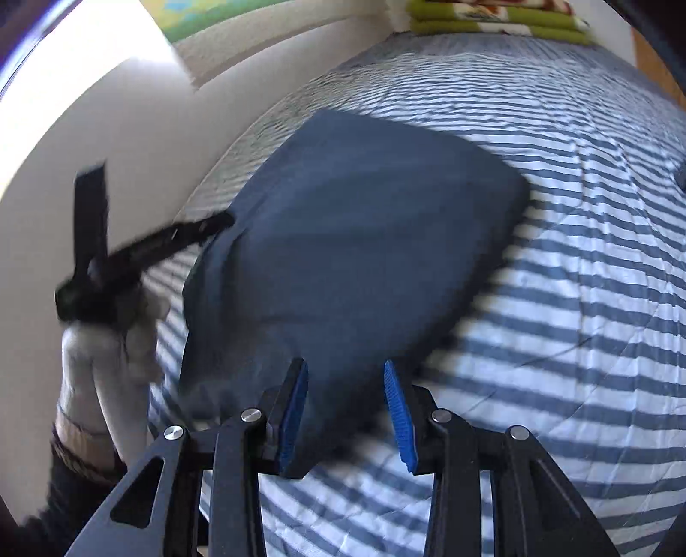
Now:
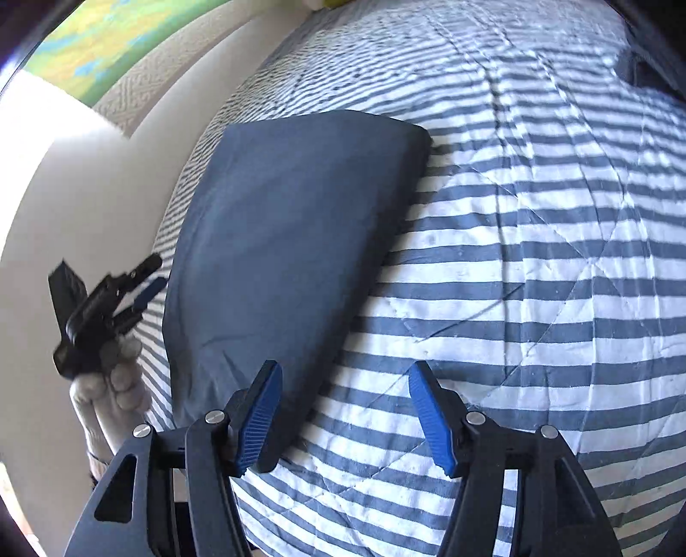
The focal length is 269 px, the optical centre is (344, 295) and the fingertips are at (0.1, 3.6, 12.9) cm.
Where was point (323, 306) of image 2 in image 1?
[416, 316]
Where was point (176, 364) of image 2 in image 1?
[205, 330]
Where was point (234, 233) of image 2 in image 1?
[313, 215]
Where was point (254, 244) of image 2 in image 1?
[340, 232]
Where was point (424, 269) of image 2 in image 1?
[517, 305]
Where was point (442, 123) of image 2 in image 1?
[537, 180]
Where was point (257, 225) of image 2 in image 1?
[343, 215]
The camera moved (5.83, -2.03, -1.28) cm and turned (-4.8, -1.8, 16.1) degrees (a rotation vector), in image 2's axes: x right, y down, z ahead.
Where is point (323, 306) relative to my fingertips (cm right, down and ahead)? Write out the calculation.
In image 1: (416, 316)
Lens distortion: small
With the camera's turn undone = (416, 316) rotated by (4.8, 1.8, -16.1) degrees = (425, 272)
Shift in x = 425 - 323 = 102 px
Pixels from centre = 425 - 344 = 81 px
Depth = (focal length * move right - pixels from centre * move ahead) / shift = (269 * 5.83 - 81 * (-1.28)) / 102 = (1568.27 - (-103.68)) / 102 = 1671.95 / 102 = 16.4 cm
Right of the camera = (x - centre x) * depth / focal length = (323 - 344) * 16.4 / 269 = -1.3 cm
Down from the camera = (y - centre y) * depth / focal length = (306 - 295) * 16.4 / 269 = 0.7 cm
Offset = (right, down, depth) - fingertips = (-1.3, 0.7, 16.4) - (0.1, 3.6, 12.9) = (-1.4, -2.9, 3.5) cm
Would closing now pinch that exact spot? no
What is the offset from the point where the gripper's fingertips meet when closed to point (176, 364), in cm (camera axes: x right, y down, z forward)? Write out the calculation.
In image 1: (205, 330)
Lens distortion: too large to triangulate
Depth by eye ~ 22.6 cm
Right of the camera ~ -17.0 cm
Down from the camera ~ 6.9 cm
Offset = (right, down, depth) - fingertips = (-17.0, 6.9, 22.6) - (0.1, 3.6, 12.9) = (-17.1, 3.3, 9.7) cm
Would closing now pinch that exact spot? no
